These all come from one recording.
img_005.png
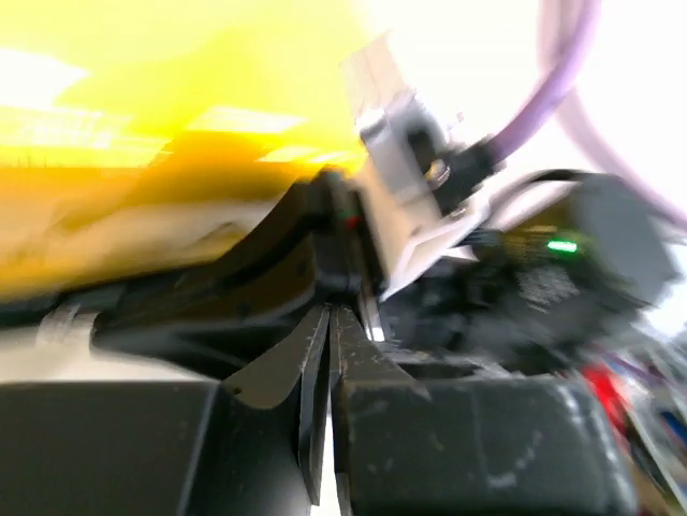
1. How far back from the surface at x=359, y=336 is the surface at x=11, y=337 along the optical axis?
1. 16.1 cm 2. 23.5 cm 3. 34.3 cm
1
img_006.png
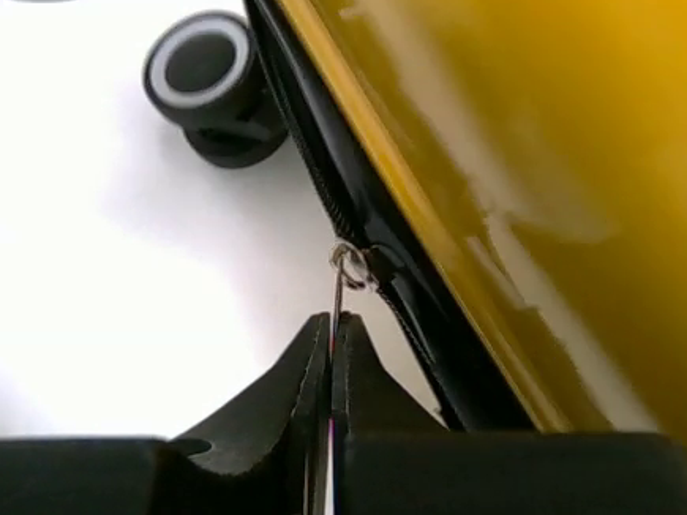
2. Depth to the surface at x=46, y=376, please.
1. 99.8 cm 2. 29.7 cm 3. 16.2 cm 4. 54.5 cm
2
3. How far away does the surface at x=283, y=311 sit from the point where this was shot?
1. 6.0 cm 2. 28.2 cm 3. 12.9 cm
2
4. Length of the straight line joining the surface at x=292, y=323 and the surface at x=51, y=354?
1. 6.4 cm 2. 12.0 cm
2
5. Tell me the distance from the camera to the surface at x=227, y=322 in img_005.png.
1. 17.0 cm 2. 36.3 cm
1
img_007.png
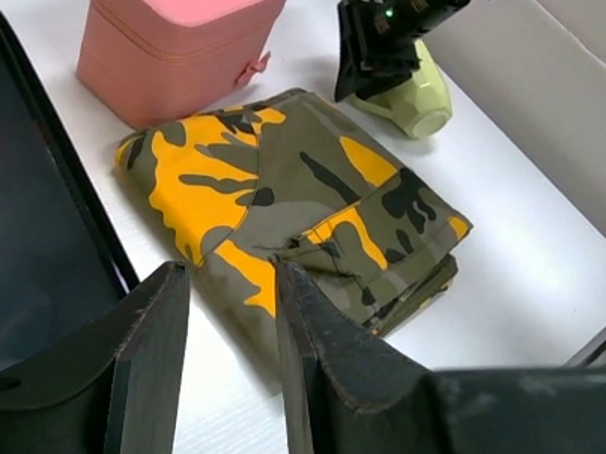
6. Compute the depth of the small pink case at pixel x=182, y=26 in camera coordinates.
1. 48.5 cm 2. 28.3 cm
1
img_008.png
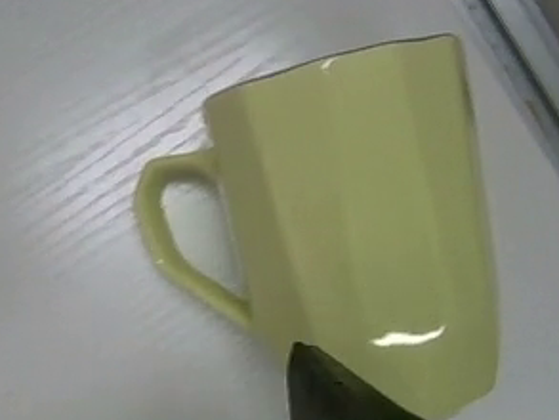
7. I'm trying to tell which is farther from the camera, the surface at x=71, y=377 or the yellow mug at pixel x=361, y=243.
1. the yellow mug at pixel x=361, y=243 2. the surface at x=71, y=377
2
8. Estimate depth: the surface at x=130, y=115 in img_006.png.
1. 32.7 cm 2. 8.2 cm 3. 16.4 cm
1
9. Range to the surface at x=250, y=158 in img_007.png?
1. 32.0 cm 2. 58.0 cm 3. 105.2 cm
2
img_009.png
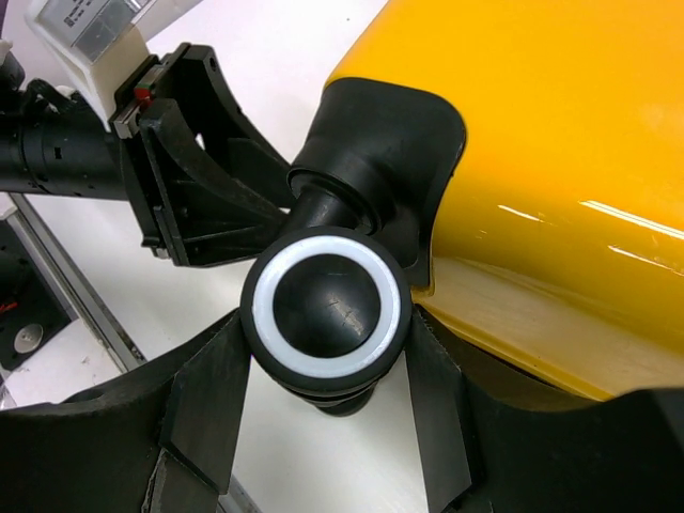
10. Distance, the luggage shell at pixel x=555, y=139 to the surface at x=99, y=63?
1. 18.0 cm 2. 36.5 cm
1
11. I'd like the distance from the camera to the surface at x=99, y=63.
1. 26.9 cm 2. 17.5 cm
2
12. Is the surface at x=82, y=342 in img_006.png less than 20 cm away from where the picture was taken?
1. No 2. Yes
1
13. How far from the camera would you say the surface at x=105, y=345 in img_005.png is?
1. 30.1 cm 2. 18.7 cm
2
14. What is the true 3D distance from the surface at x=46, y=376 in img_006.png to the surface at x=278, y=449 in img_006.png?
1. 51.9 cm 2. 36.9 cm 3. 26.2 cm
3
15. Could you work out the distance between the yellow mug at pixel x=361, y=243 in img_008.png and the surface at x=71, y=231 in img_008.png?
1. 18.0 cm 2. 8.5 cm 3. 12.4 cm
3
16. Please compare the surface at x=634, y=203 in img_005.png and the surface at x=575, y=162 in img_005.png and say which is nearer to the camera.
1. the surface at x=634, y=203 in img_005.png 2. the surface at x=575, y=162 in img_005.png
1
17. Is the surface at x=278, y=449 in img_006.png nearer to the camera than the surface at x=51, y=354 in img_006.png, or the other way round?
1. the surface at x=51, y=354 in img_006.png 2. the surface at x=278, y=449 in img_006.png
2
